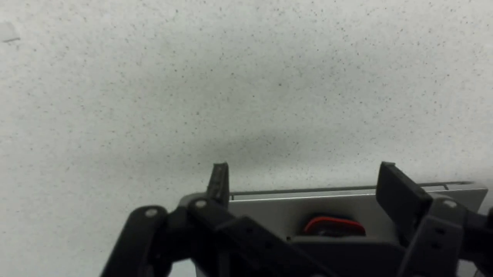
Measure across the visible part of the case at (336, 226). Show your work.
Actual size: about 6.9 cm
Edge pixels: (305, 225), (364, 228)
Size in pixels = sqrt((364 - 305)^2 + (228 - 225)^2) = 59 px
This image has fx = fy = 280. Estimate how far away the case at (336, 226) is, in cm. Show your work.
Depth = focal length * actual size / size in pixels = 280 * 6.9 / 59 = 32.7 cm
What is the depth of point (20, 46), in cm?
25.2
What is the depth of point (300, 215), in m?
0.341
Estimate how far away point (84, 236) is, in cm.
35.6
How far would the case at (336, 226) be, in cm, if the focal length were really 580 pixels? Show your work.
Depth = focal length * actual size / size in pixels = 580 * 6.9 / 59 = 67.8 cm
